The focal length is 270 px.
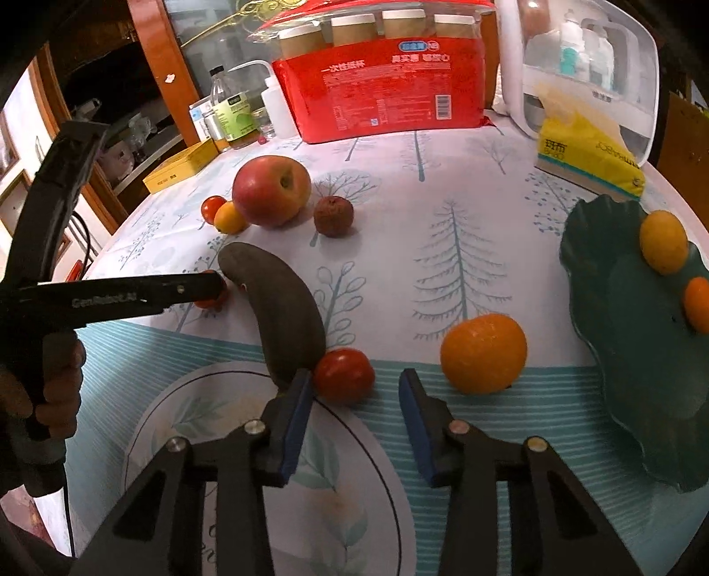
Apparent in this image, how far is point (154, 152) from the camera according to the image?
3.387ft

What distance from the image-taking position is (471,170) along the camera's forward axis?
0.237 meters

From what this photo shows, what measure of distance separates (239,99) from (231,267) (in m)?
0.457

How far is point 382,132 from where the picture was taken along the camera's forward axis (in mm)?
334

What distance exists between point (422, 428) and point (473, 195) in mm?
207

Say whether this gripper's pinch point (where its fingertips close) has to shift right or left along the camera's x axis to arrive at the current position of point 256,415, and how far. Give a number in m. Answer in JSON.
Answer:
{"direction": "left", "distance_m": 0.056}

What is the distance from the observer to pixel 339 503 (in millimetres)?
101

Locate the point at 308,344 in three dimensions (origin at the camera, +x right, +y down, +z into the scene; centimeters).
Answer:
(-2.3, 2.0, 13.3)

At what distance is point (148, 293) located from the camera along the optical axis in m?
0.103

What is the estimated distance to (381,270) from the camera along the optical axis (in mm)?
178

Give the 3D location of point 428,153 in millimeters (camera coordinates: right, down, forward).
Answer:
(86, -176, 273)

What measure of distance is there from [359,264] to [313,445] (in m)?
0.120

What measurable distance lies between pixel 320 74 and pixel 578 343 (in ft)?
1.264

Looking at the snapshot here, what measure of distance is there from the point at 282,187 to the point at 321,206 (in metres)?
0.042

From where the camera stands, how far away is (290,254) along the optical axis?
208 millimetres

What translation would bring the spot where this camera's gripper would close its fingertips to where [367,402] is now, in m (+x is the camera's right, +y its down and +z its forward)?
(0.005, 0.012, 0.000)

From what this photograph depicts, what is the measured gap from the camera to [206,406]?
14.2cm

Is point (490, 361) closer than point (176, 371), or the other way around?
point (490, 361)

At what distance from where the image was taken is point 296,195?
0.695ft

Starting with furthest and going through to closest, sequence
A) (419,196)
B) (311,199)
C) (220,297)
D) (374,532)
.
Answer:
1. (311,199)
2. (419,196)
3. (220,297)
4. (374,532)

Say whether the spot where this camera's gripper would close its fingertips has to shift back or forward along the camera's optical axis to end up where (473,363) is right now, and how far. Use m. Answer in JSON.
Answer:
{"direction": "back", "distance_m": 0.031}

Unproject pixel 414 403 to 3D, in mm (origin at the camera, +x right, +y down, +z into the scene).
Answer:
(22, 36, 93)

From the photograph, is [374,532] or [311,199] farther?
[311,199]

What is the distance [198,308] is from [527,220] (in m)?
0.279

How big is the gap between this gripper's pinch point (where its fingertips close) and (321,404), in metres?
0.024

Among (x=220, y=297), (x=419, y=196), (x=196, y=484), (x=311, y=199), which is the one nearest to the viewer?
(x=196, y=484)

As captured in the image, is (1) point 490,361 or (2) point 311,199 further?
(2) point 311,199
